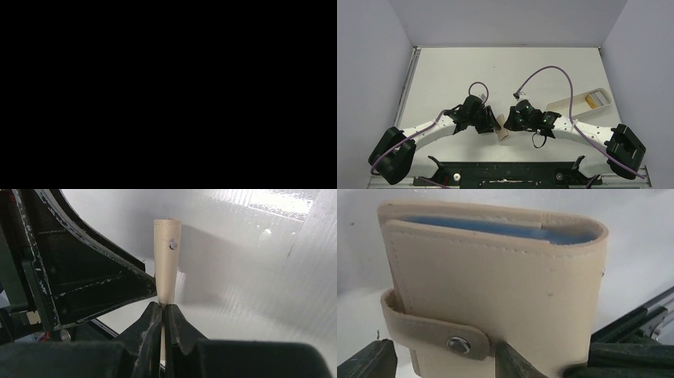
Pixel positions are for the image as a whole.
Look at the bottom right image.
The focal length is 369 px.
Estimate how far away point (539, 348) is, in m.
0.13
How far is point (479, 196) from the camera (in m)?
0.20
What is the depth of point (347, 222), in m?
0.16
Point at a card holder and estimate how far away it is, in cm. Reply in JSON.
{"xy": [498, 293], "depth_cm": 12.4}
